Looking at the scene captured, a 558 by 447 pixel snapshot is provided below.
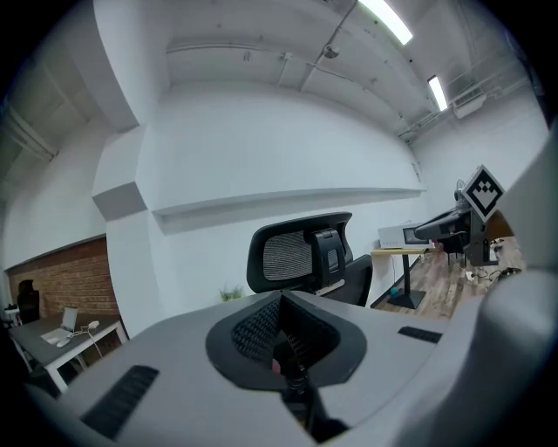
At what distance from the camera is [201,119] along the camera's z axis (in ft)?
3.08

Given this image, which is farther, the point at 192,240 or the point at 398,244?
the point at 398,244

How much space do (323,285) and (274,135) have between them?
4.368 ft

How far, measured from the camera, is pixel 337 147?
142.3 cm

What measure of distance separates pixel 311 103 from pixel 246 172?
1602 mm

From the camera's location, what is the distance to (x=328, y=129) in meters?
1.45

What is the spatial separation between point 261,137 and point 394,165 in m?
2.59

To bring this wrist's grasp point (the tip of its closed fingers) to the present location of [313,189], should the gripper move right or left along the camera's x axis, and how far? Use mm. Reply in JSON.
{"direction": "right", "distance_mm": 309}

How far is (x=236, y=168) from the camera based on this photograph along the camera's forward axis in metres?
0.97

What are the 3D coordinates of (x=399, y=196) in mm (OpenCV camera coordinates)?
(2369, -521, 2043)

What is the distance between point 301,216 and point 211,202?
795 millimetres

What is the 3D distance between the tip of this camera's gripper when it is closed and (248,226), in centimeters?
100.2

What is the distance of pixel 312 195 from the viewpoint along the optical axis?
1.33 metres

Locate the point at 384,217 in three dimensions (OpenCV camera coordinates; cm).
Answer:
(161.7, -8.4, 171.0)

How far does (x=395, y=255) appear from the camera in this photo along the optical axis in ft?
5.49

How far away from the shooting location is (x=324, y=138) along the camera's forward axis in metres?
1.38

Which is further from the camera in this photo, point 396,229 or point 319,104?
point 319,104

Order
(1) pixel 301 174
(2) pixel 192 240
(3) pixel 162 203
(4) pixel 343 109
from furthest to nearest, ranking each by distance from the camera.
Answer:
(4) pixel 343 109 > (1) pixel 301 174 > (2) pixel 192 240 > (3) pixel 162 203

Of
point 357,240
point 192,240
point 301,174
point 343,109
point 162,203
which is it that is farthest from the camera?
point 343,109

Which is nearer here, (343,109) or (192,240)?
(192,240)

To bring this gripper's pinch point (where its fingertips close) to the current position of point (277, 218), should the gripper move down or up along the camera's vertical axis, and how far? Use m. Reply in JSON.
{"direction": "up", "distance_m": 0.094}

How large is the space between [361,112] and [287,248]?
3321mm

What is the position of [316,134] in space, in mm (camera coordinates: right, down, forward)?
(424, -1033, 1341)

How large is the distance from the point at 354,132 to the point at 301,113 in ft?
3.18

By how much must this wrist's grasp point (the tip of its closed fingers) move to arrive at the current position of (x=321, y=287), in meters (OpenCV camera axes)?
(0.087, 0.094, 0.166)

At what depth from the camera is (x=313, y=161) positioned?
123.4 centimetres

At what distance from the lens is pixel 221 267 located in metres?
0.94
